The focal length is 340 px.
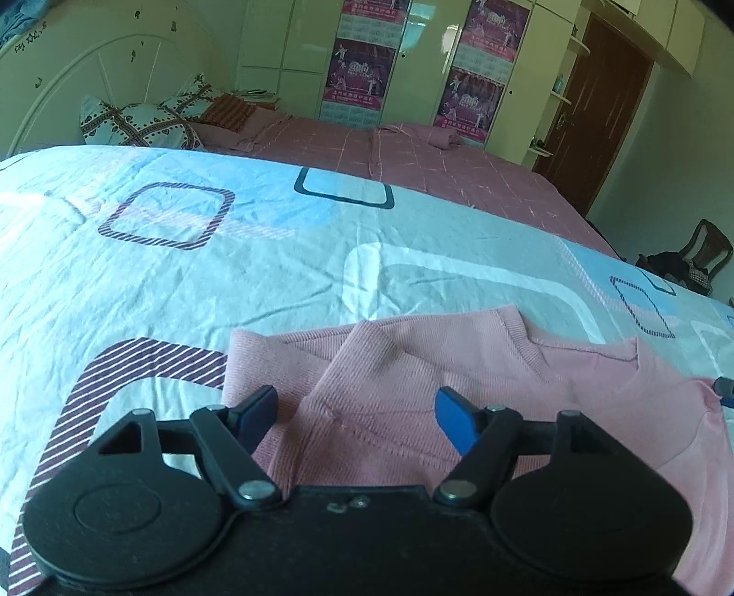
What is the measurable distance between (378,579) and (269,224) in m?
0.27

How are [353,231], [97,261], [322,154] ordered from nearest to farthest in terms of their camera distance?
[97,261] → [353,231] → [322,154]

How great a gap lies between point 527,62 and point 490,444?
2.50 meters

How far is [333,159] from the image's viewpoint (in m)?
1.17

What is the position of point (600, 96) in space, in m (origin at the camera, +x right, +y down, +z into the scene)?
(2.106, -1.888, 1.966)

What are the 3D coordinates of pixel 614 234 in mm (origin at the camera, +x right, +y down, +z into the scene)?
(2365, -717, 2454)

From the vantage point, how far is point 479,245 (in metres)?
0.33

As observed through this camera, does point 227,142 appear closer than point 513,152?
Yes

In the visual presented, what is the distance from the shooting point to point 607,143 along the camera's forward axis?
2.26 m

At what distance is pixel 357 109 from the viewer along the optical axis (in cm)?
192.3

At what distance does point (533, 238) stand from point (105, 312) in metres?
0.44

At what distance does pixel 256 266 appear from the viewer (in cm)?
23.2

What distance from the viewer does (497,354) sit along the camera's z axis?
0.21 m

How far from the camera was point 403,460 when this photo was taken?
145 millimetres

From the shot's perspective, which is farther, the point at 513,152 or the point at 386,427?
the point at 513,152

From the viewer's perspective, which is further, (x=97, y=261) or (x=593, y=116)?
(x=593, y=116)

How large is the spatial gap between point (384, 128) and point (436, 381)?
155.1 cm

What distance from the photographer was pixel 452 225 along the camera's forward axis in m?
0.34

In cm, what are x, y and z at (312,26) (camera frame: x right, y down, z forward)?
(-28.5, -174.2, 152.8)

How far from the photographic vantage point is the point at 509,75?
1.68 metres

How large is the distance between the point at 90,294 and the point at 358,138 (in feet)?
4.81

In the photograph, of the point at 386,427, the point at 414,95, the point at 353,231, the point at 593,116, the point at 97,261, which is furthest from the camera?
the point at 593,116

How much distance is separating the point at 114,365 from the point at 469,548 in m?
0.18
